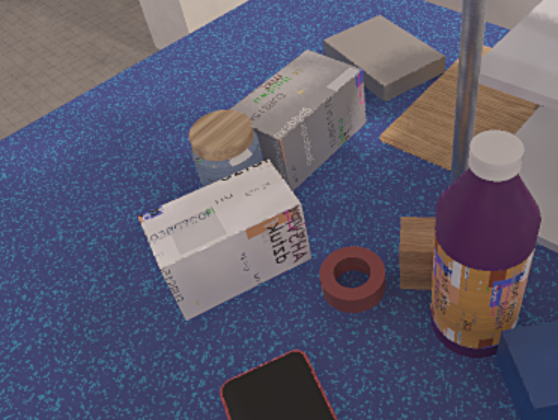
the box seen at (306, 113) to the spot at (160, 57) straight line: 33 cm.
the spot at (62, 154) to the spot at (211, 213) straight line: 29 cm.
the spot at (534, 76) to the spot at (531, 0) straight line: 72 cm.
the spot at (265, 216) to the spot at (315, 214) straight line: 10 cm.
